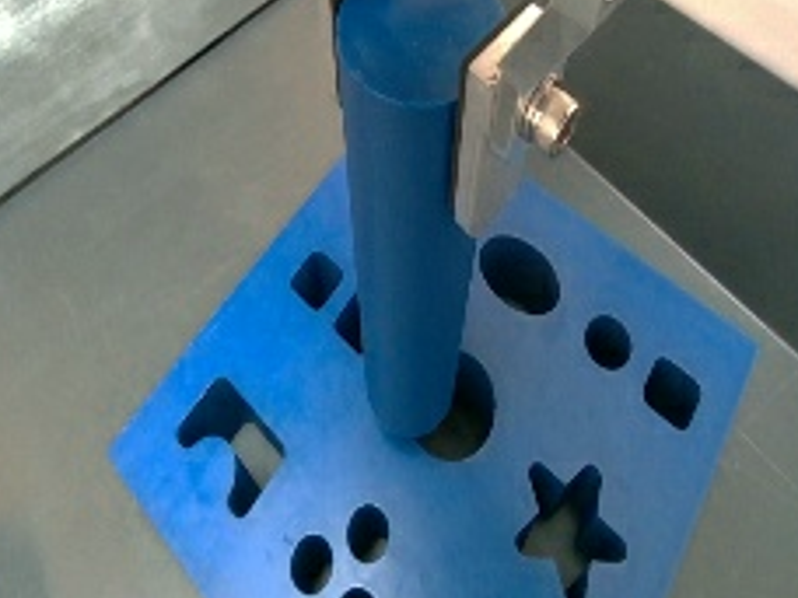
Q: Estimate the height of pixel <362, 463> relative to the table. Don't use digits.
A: five centimetres
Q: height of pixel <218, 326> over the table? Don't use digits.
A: five centimetres
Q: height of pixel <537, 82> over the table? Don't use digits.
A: twenty-two centimetres
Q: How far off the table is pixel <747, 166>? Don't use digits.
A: six centimetres
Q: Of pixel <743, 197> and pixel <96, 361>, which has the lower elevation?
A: pixel <96, 361>
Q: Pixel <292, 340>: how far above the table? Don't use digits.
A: five centimetres
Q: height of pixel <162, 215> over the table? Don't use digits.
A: zero centimetres
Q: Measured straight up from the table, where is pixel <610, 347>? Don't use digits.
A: three centimetres
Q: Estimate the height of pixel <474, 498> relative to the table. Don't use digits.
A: five centimetres
